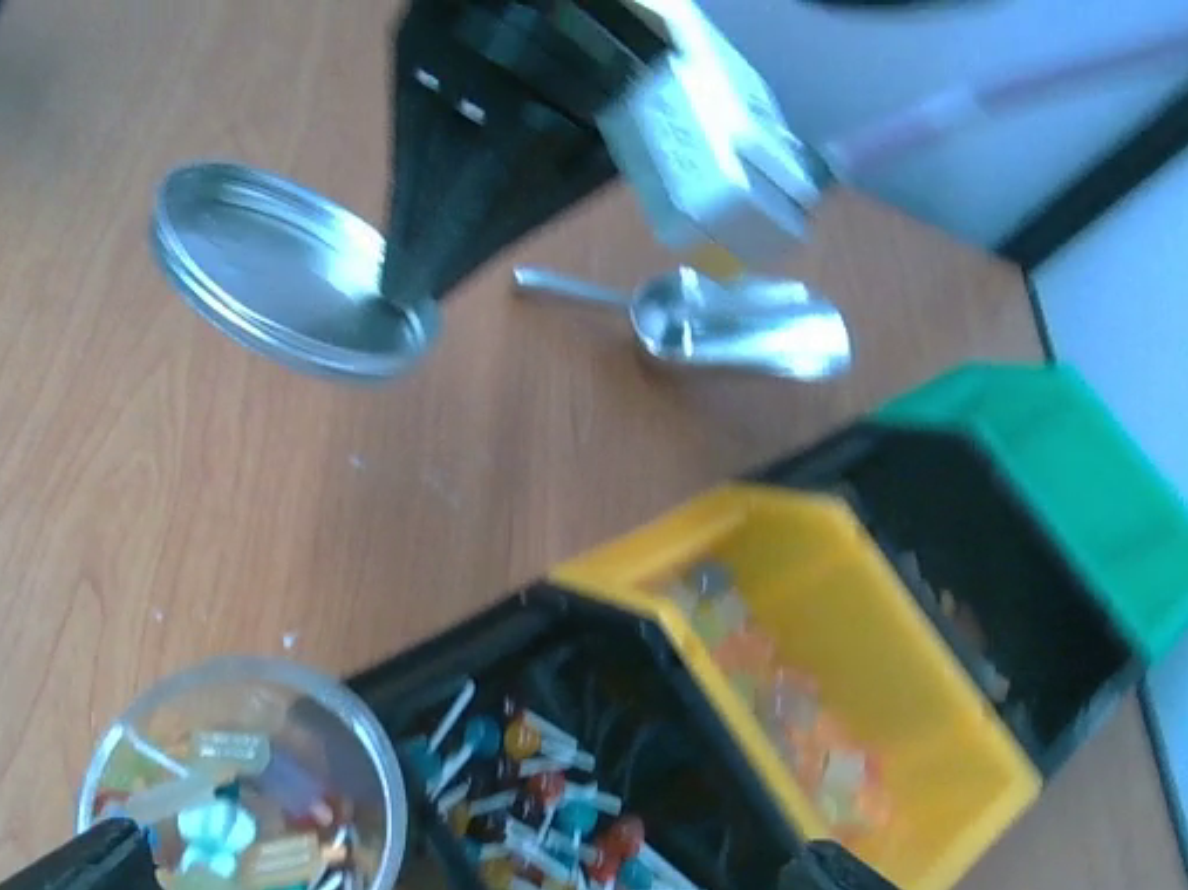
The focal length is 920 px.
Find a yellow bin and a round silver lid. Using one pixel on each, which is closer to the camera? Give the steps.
Yellow bin: pixel (811, 574), depth ≈ 41.0 cm
Round silver lid: pixel (282, 268), depth ≈ 27.9 cm
Compare the depths: 27.9 < 41.0
Answer: round silver lid
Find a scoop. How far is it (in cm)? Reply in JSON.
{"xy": [765, 326], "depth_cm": 47.6}
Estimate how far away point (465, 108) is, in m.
0.247
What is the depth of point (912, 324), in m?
0.626
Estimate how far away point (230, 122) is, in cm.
46.7
